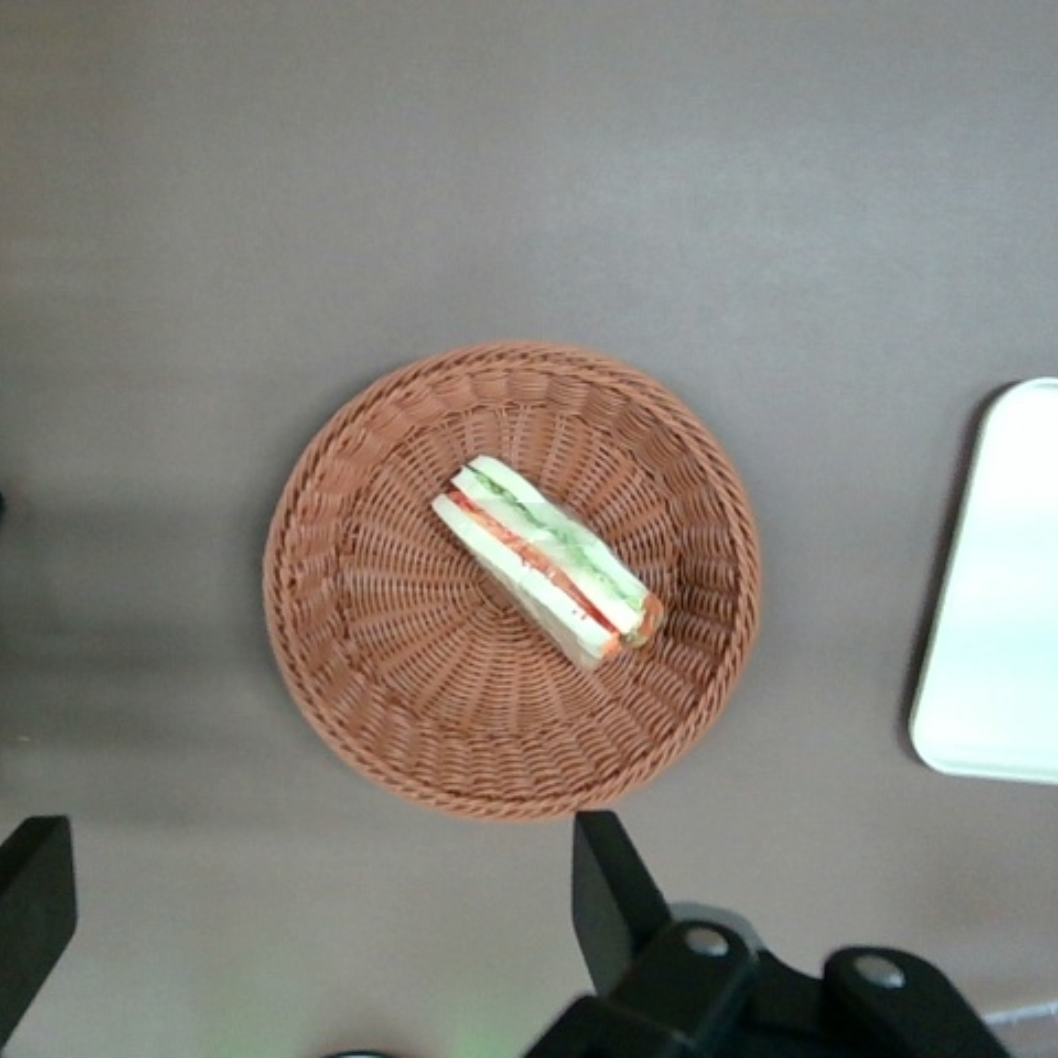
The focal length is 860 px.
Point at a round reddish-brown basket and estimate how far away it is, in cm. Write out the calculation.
Location: (382, 662)
Edge pixels: (263, 580), (759, 580)
Size in the image = 759 - 263 = 496 px
True size ≈ 29.3 cm
Distance from the camera = focal length · true size / size in the image = 860 · 29.3 / 496 = 50.8 cm
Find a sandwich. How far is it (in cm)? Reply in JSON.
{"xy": [549, 563], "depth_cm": 49.5}
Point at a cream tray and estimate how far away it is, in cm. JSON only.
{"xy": [1045, 596], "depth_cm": 55.7}
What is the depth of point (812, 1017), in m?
0.10
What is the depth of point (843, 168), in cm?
50.5
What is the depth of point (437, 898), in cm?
61.2
